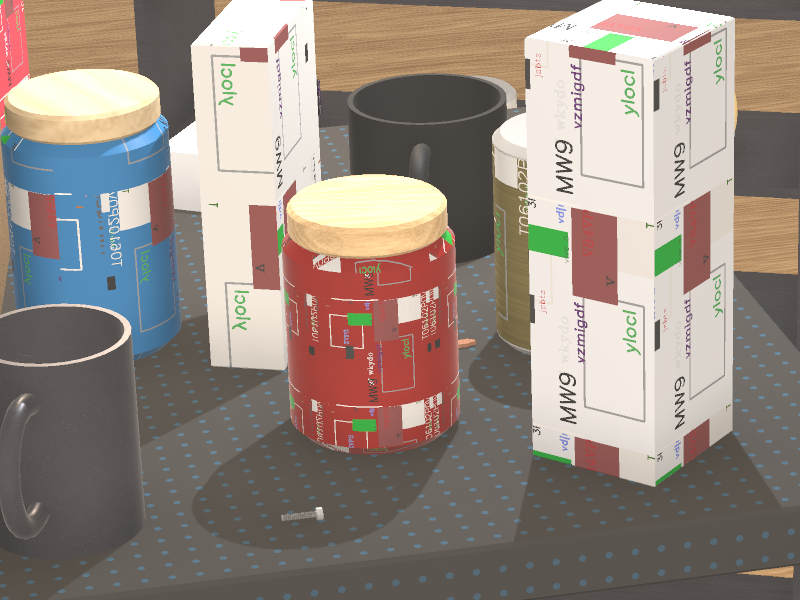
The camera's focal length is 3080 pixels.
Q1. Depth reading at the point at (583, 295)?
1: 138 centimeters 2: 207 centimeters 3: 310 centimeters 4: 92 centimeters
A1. 1

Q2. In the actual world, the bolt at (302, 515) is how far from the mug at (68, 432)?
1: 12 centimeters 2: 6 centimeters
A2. 1

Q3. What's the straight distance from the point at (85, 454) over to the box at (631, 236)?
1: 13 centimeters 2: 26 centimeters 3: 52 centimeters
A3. 2

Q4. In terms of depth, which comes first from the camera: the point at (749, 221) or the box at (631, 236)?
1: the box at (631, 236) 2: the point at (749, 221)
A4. 1

